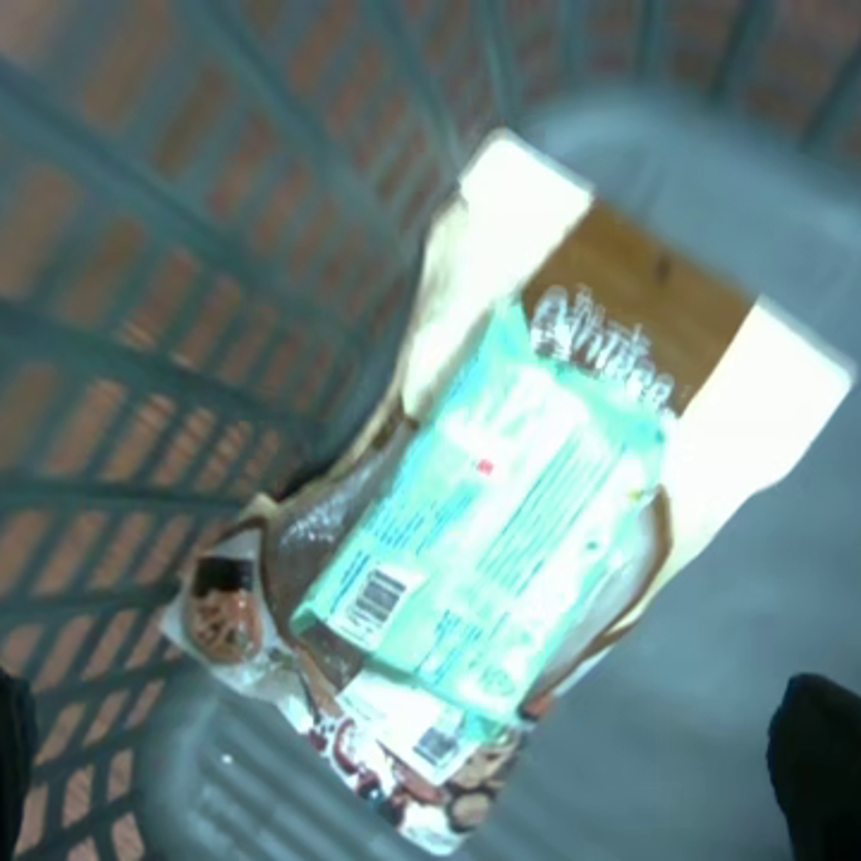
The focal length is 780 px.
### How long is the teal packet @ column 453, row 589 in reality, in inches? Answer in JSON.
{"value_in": 4.6}

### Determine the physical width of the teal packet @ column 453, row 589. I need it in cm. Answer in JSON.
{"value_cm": 7.2}

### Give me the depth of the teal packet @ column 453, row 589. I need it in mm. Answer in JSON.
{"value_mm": 248}

